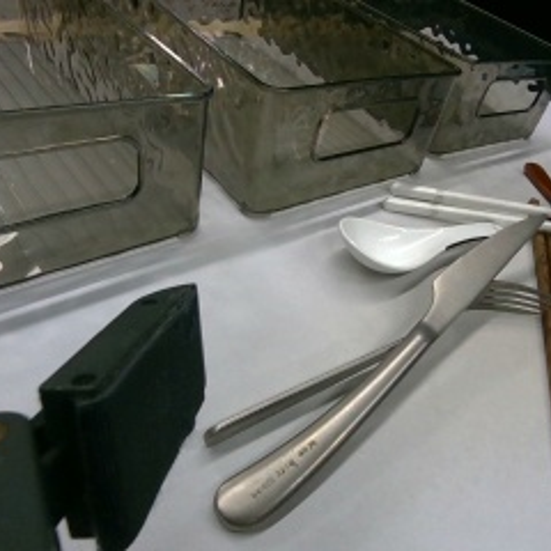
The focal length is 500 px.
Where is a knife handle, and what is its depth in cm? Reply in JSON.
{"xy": [258, 494], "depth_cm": 16.7}
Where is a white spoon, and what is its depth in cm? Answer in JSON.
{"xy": [393, 249], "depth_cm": 27.2}
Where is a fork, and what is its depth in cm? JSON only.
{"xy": [508, 297], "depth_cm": 28.3}
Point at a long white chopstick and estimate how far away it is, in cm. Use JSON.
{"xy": [444, 212], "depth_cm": 32.9}
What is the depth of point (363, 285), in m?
0.262
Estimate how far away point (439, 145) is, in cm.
38.5
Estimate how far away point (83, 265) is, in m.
0.224
